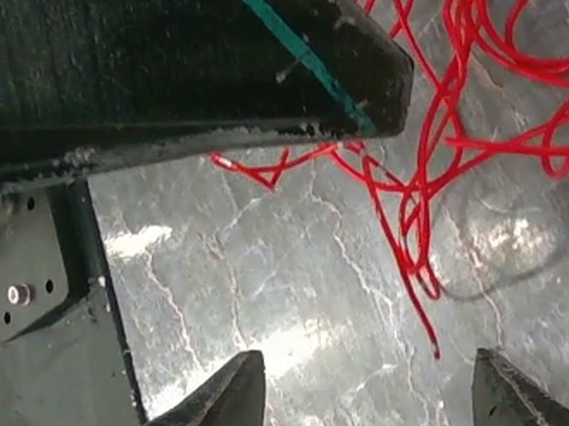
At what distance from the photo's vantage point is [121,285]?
28.9 centimetres

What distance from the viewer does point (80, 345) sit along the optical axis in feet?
1.000

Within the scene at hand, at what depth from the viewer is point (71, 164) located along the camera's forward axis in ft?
0.304

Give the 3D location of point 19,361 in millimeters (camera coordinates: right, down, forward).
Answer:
(-126, 72, 336)

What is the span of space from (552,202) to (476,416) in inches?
2.49

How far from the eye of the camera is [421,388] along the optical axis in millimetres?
189

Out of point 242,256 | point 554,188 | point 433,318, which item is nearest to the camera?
point 554,188

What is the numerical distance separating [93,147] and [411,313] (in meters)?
0.123

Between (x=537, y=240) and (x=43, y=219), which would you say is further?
(x=43, y=219)

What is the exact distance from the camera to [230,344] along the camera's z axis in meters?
0.244

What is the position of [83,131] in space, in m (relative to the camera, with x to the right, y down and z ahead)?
(-0.025, -0.010, 0.092)

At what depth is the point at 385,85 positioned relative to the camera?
10.1cm

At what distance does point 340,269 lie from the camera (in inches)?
8.35

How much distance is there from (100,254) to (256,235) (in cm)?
9.3

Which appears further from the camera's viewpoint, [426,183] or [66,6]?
[426,183]

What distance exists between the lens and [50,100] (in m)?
0.090

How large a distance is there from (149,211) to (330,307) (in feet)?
0.325

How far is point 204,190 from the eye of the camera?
258 millimetres

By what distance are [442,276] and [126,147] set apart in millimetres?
116

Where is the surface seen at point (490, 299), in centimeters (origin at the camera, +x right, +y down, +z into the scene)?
(5.6, 2.3, 17.7)

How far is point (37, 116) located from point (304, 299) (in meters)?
0.142

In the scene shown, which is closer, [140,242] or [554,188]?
[554,188]

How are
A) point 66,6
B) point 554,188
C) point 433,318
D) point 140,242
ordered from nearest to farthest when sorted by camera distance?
point 66,6 → point 554,188 → point 433,318 → point 140,242
